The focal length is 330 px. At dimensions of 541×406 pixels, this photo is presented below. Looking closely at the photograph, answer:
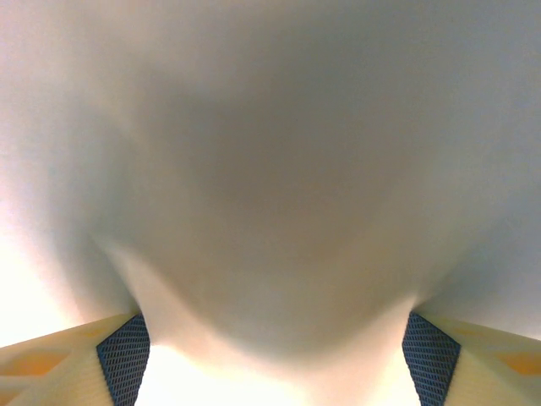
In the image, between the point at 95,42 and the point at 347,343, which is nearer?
the point at 95,42

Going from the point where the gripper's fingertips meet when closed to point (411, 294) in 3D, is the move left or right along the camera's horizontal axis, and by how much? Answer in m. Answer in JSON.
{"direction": "right", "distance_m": 0.035}

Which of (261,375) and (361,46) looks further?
(261,375)

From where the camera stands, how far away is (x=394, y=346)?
9.5 cm

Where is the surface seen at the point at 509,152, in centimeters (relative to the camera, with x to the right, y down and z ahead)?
(4.9, -1.1, 6.8)

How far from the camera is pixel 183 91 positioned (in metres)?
0.063

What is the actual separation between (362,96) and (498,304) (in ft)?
0.225

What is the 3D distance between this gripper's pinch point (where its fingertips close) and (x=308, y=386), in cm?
2.7

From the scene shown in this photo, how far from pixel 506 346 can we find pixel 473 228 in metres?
0.026

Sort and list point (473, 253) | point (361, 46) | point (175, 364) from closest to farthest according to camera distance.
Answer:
point (361, 46) < point (473, 253) < point (175, 364)

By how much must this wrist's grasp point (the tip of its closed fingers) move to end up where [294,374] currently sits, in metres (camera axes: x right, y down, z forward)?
(0.006, 0.017, 0.009)

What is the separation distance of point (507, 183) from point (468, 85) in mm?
25

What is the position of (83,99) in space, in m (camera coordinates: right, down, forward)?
(-0.037, -0.021, 0.064)

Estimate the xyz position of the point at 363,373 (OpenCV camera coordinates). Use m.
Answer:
(0.028, 0.051, 0.101)

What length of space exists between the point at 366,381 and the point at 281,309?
0.041 m

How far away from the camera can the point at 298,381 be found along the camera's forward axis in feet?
0.339

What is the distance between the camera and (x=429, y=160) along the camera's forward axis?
0.069m

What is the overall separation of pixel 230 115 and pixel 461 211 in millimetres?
55

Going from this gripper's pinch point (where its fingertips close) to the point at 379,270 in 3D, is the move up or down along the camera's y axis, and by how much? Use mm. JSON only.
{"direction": "up", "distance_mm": 19}

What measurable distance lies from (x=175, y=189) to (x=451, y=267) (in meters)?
0.069

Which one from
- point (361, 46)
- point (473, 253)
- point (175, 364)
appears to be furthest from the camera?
point (175, 364)

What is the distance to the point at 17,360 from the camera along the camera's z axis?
0.067m

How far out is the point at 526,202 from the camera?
2.89 inches

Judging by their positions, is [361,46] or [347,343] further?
[347,343]

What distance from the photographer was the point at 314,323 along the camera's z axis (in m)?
0.091

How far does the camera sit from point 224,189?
73 millimetres

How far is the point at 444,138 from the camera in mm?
67
